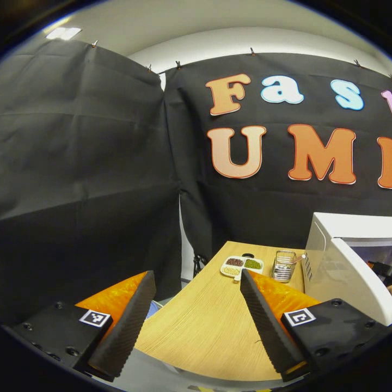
- the wooden table near <200, 326> → the spot at <208, 177> length (mm): 865
- distance from camera to the wooden table near <200, 326> (mm): 320
- depth of the spot at <261, 73> (mm): 727
- point-to-point distance the spot at <325, 124>–the spot at <291, 130> (mm): 205
- the spot at <98, 115> camera range (mm): 612
- the spot at <246, 254> z-depth (mm): 726
